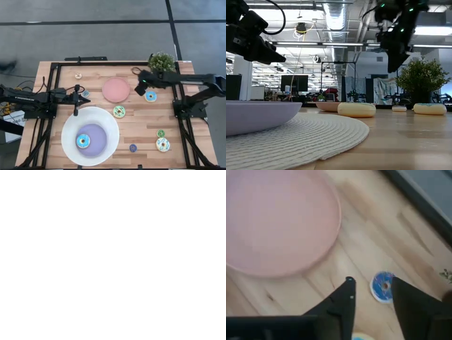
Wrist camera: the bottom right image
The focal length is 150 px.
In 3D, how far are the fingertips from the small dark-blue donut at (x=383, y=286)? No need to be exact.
6 in.

